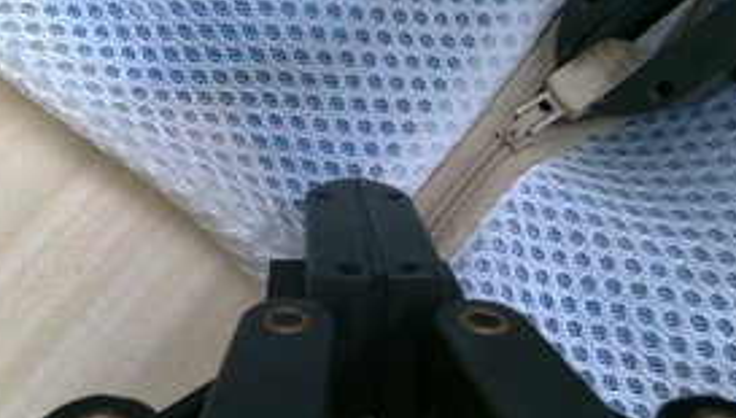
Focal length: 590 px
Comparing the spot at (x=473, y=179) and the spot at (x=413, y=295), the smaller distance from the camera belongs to the spot at (x=413, y=295).
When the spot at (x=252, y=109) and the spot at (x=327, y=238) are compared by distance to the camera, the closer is the spot at (x=327, y=238).
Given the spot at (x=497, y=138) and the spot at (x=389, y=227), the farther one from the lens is the spot at (x=497, y=138).
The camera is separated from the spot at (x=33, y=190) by 108 mm.
